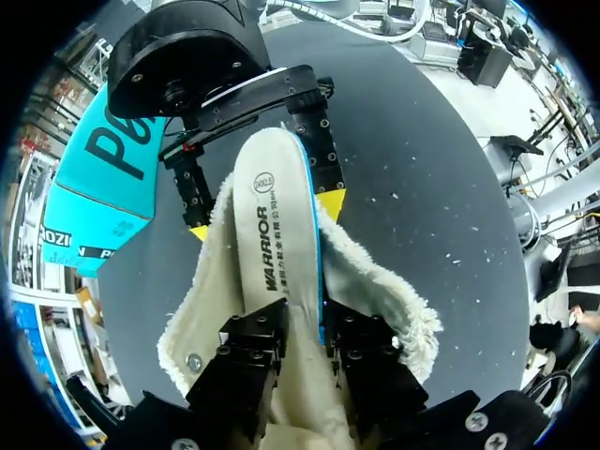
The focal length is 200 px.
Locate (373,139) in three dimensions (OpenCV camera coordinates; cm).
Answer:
(6.4, -8.5, 16.4)

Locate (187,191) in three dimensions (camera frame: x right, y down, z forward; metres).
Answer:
(-0.094, -0.030, 0.135)

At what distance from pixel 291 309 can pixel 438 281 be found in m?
0.12

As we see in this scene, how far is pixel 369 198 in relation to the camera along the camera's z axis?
153 mm

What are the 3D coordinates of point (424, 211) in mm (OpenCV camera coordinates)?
(99, -15, 144)

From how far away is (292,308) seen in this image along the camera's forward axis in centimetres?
10.1

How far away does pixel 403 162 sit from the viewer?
155 millimetres

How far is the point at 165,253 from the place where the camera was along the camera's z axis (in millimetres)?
177

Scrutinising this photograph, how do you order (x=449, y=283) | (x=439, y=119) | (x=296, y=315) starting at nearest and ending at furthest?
(x=296, y=315)
(x=449, y=283)
(x=439, y=119)

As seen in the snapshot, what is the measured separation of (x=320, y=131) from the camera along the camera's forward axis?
0.10 meters

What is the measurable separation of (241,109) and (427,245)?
16.4 centimetres

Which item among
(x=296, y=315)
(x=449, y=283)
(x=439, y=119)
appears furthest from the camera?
(x=439, y=119)

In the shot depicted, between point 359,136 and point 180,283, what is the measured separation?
227 mm

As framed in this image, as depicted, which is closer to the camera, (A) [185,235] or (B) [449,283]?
(B) [449,283]

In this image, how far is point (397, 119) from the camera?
165 millimetres

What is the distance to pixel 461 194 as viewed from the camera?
140mm

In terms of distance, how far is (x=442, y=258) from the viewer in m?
0.13

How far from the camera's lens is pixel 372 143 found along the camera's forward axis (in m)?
0.16

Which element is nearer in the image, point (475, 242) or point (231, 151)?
point (475, 242)

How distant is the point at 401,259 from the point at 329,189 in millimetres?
79

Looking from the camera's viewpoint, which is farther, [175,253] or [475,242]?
[175,253]

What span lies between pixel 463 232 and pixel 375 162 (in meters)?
0.10
